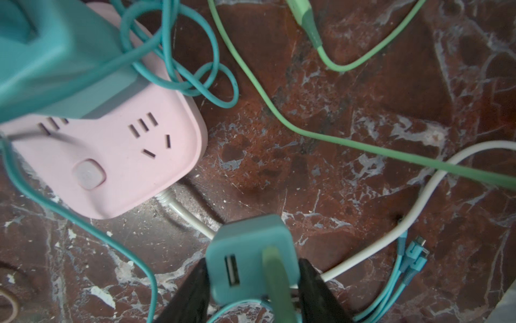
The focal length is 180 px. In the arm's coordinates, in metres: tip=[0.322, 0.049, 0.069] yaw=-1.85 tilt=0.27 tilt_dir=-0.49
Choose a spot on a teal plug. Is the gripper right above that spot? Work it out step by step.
Teal plug: pixel (240, 256)
Going straight down, the gripper lands at: (249, 266)
Error right in the image ≈ -0.005 m
Error up in the image ≈ 0.013 m
Image right, in the arm's axes = (cos(yaw), sin(yaw)) = (cos(-1.85), sin(-1.85)) = (-0.276, -0.961)
Image up, in the arm's axes = (-sin(yaw), cos(yaw)) = (0.961, -0.276)
Move = error right × image right + error up × image up = -0.005 × (-0.276, -0.961) + 0.013 × (0.961, -0.276) = (0.014, 0.001) m
New position = tip + move = (0.322, 0.049) + (0.014, 0.001) = (0.336, 0.050) m
Length of the move = √(0.014² + 0.001²) = 0.014 m
Lined up (within 0.02 m)? 0.014 < 0.02, so yes
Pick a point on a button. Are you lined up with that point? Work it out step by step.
Button: pixel (88, 172)
Going straight down, the gripper lands at: (249, 266)
Error right in the image ≈ -0.094 m
Error up in the image ≈ 0.041 m
Image right, in the arm's axes = (cos(yaw), sin(yaw)) = (cos(-1.85), sin(-1.85)) = (-0.276, -0.961)
Image up, in the arm's axes = (-sin(yaw), cos(yaw)) = (0.961, -0.276)
Move = error right × image right + error up × image up = -0.094 × (-0.276, -0.961) + 0.041 × (0.961, -0.276) = (0.065, 0.079) m
New position = tip + move = (0.322, 0.049) + (0.065, 0.079) = (0.387, 0.128) m
Length of the move = √(0.065² + 0.079²) = 0.102 m
Lined up (within 0.02 m)? 0.102 ≥ 0.02, so no
